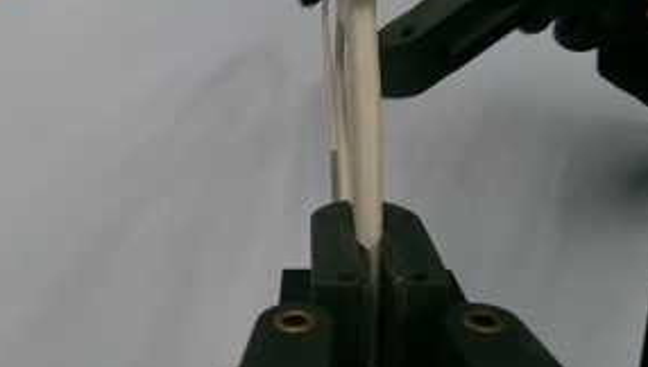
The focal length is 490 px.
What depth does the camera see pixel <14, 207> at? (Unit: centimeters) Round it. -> 26 cm
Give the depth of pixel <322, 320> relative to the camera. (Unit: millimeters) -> 71 mm
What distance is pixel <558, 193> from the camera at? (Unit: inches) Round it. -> 12 in
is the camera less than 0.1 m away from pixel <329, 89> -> No
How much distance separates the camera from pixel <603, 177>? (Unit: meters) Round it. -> 0.31 m
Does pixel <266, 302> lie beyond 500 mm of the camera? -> No
